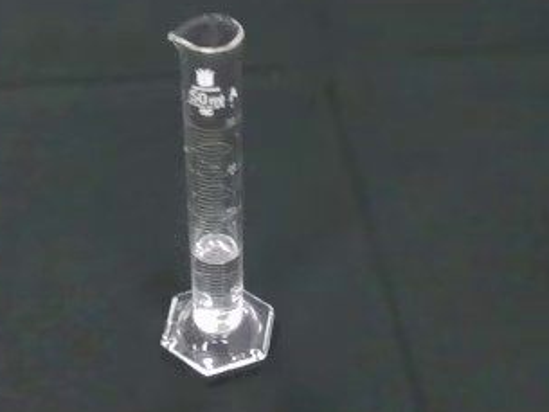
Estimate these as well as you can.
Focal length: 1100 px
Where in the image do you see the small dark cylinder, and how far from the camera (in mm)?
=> This image doesn't seem to have a small dark cylinder in it.
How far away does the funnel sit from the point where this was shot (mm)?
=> I don't see a funnel.
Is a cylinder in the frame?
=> Yes
